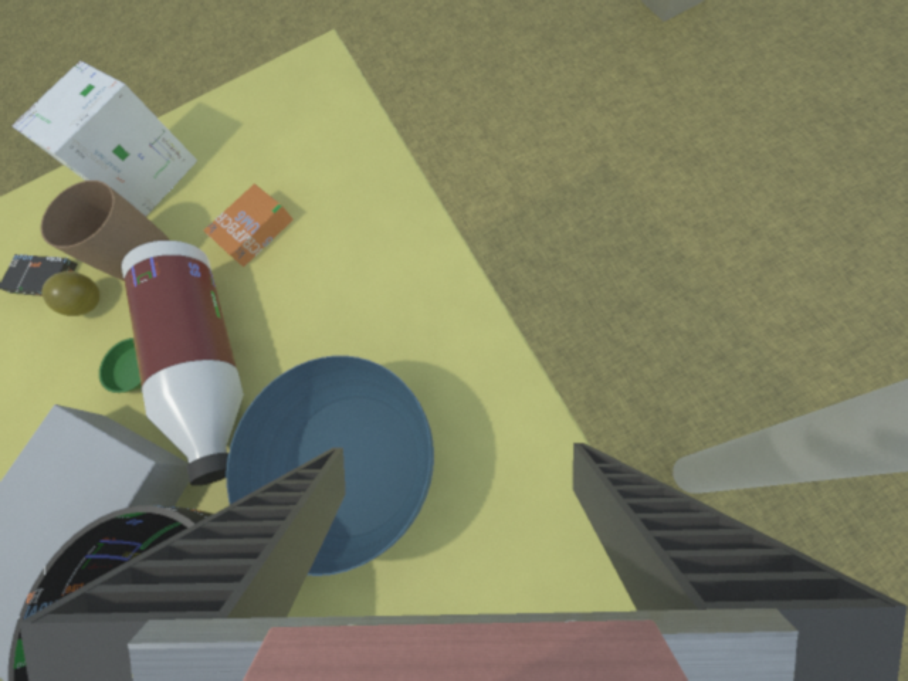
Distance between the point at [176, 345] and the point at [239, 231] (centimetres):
13.4
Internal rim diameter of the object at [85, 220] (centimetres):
6.7
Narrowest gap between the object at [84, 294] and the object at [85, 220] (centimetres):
1.3
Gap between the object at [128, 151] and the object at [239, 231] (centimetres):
9.8
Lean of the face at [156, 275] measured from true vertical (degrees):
74
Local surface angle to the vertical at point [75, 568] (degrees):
2
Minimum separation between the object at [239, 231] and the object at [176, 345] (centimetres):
1.5
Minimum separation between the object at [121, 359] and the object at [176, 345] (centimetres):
1.5
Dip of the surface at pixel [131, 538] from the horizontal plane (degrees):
83
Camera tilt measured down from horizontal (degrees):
68
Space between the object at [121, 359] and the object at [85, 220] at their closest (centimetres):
6.4
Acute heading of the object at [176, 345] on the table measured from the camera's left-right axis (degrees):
66
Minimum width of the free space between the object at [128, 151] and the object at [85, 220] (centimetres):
1.2
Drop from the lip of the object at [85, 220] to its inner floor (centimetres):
7.2
